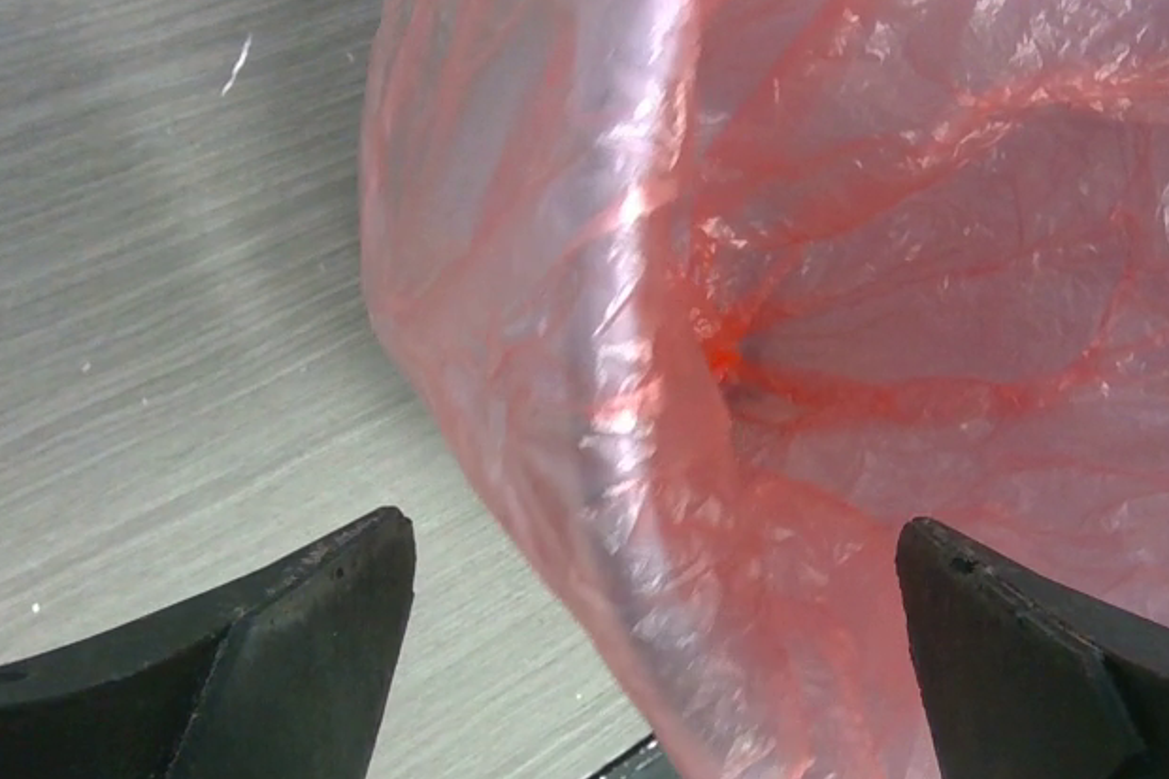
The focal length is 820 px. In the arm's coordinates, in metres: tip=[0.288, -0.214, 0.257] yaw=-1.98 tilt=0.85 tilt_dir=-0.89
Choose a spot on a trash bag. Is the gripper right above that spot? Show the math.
Trash bag: at (1015, 353)
Spot straight below the gripper: (653, 523)
Error right in the picture ≈ 0.180 m
Error up in the picture ≈ 0.024 m
Picture right, in the arm's axes = (cos(yaw), sin(yaw)) = (cos(-1.98), sin(-1.98)) = (-0.398, -0.917)
Picture up, in the arm's axes = (-sin(yaw), cos(yaw)) = (0.917, -0.398)
Move = error right × picture right + error up × picture up = 0.180 × (-0.398, -0.917) + 0.024 × (0.917, -0.398) = (-0.050, -0.175) m
Target = tip + move = (0.288, -0.214) + (-0.050, -0.175) = (0.238, -0.389) m
Distance to move = √((-0.050)² + (-0.175)²) = 0.182 m
Lined up (within 0.02 m)? 0.182 ≥ 0.02, so no
